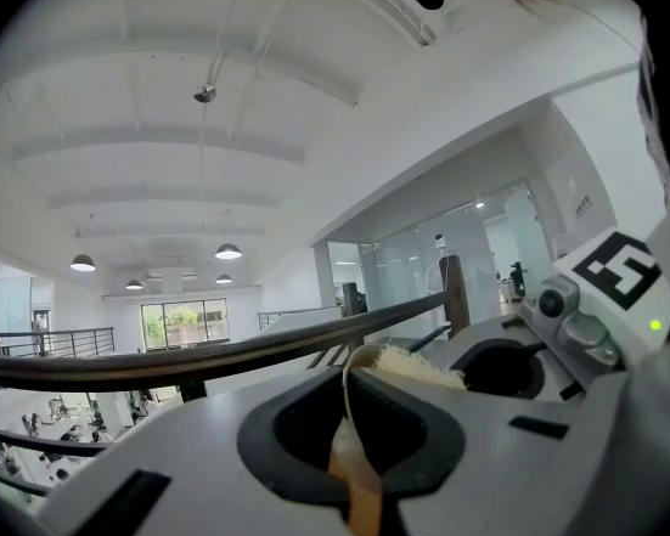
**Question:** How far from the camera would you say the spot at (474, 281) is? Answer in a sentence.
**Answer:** It's 9.0 ft away.

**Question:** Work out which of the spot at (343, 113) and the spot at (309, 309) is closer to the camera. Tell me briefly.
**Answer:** Should be the spot at (343, 113).

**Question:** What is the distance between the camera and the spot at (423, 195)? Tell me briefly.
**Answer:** Somewhere near 10.5 ft.

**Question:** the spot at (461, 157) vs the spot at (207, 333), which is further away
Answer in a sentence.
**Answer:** The spot at (207, 333) is further away.

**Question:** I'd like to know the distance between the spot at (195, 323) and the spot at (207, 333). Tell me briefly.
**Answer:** About 1.9 ft apart.

